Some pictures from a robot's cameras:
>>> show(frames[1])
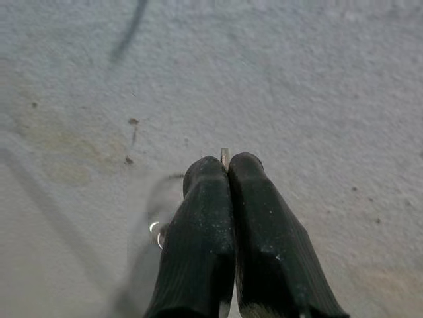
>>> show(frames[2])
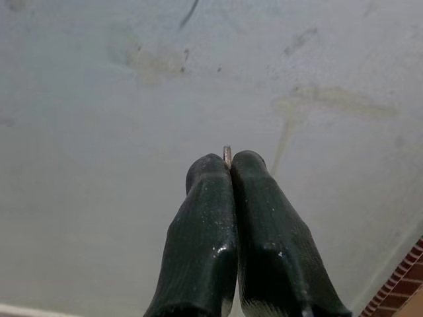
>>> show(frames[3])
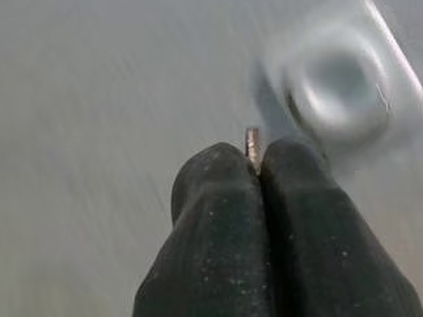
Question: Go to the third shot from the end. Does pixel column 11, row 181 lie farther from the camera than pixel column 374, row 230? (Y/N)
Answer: Y

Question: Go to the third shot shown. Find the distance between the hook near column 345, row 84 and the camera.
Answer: Looks like 16.3 cm.

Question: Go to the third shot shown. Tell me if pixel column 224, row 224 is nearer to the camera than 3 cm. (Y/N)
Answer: N

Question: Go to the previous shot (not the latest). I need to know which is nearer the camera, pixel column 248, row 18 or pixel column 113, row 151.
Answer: pixel column 248, row 18

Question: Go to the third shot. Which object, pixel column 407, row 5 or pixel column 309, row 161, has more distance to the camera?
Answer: The more distant is pixel column 407, row 5.

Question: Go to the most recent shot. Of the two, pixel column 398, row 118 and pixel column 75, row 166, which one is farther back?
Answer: Probably pixel column 75, row 166.

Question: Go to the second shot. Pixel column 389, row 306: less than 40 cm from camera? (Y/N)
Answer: N

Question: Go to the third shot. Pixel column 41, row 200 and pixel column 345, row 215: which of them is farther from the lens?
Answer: Pixel column 41, row 200.

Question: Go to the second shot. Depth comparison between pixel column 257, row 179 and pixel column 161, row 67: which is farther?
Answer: My answer is pixel column 161, row 67.

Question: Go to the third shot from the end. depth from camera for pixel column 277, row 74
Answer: Pixel column 277, row 74 sits about 10.6 cm away.

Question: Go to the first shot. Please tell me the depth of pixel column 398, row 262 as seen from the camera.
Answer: I'd say 12.6 cm.

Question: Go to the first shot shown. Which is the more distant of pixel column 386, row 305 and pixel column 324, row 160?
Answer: Looks like pixel column 386, row 305.

